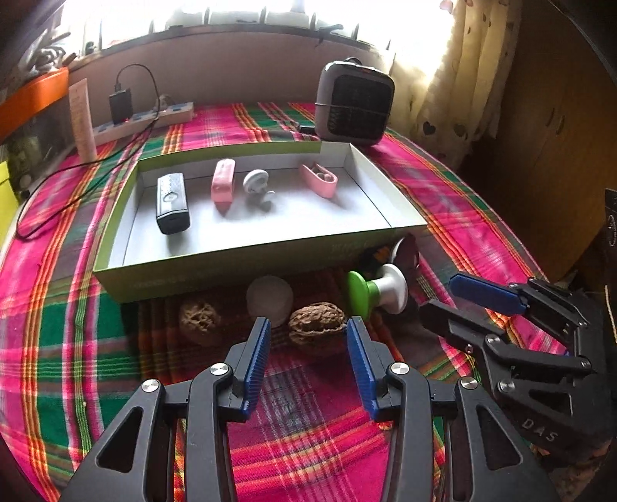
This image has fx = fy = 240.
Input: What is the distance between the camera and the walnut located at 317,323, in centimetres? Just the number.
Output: 12.0
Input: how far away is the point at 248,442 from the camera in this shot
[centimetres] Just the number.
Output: 9.3
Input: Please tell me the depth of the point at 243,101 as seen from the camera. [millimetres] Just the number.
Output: 470
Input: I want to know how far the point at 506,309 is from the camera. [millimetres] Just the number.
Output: 112
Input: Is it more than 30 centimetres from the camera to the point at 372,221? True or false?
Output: false
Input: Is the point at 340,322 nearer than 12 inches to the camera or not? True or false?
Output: true
